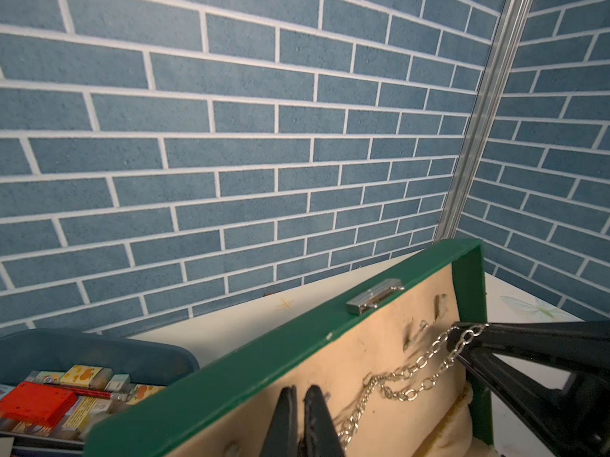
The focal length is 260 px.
1. Not the pixel distance, the real one: how far is the surface at [238, 242] from the surface at [58, 87]? Answer in millimetres. Answer in JSON.
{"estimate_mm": 250}
2. Not the pixel distance, the real one: how far is the surface at [593, 435] from the surface at [539, 355]? Answer in millimetres. Answer in JSON.
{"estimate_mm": 34}
3. Not the pixel distance, the real one: how far is the surface at [445, 393] from the surface at [265, 156]? Answer in millimetres. Answer in JSON.
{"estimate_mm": 331}
4. If I'm looking through this camera, how far away is the surface at [484, 215]? Answer in millimetres. Answer in JSON.
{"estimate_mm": 609}
5. Estimate how far from the lens the surface at [539, 355] is. Answer in millimetres. Answer in JSON.
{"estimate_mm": 124}
